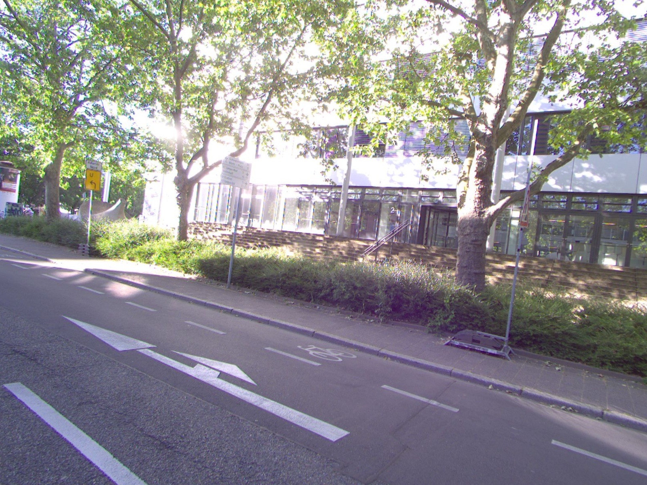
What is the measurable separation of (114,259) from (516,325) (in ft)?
45.5

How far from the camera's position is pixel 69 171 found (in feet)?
70.9

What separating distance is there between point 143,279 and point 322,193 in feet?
68.1

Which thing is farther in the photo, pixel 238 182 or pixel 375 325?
pixel 238 182

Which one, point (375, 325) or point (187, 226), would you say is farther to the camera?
point (187, 226)

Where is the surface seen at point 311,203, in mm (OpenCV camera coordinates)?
(-925, -2940, 31742)

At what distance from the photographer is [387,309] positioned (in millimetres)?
8710

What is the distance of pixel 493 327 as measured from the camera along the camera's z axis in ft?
24.8

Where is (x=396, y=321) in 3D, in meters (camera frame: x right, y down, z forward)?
(1.61, 1.67, 8.68)

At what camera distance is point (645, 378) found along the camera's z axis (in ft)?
20.2

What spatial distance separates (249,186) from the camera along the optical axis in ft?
38.4

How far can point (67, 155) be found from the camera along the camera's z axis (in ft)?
71.6

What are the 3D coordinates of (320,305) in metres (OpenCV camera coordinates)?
(-0.07, 1.50, 9.80)

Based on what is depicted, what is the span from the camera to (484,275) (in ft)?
27.7

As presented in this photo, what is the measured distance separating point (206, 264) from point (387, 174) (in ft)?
45.8

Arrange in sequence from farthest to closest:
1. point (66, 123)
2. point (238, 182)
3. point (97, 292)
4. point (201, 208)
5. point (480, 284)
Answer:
point (201, 208)
point (66, 123)
point (238, 182)
point (97, 292)
point (480, 284)

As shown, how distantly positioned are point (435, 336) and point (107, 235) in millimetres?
13170

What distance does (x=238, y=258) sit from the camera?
12.7m

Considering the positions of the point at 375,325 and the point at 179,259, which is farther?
the point at 179,259

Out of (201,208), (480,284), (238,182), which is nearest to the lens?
(480,284)

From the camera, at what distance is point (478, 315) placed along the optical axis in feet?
25.2

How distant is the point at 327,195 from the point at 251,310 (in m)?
23.7

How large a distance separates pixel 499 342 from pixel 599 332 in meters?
2.17
